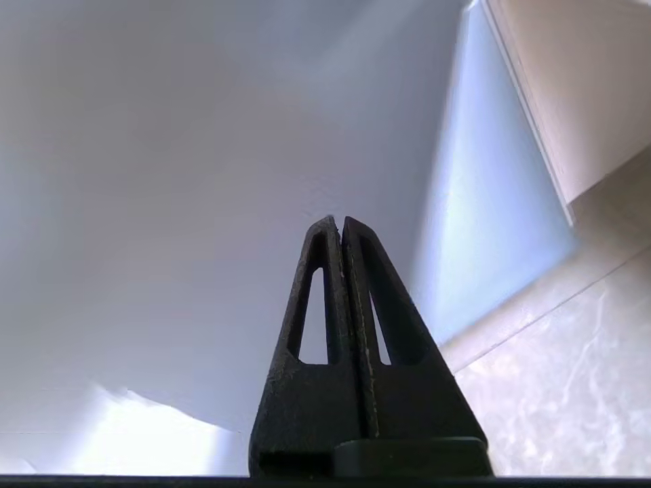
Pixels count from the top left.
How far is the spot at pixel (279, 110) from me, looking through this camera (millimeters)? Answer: 569 mm
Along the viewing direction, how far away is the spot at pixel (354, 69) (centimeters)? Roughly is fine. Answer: 57 cm
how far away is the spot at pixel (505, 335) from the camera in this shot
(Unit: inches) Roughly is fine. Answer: 45 in
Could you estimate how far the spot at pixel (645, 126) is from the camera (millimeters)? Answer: 980 mm
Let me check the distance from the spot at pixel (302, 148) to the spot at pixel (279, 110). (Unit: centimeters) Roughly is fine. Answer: 7 cm
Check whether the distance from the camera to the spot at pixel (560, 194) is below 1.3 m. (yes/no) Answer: yes
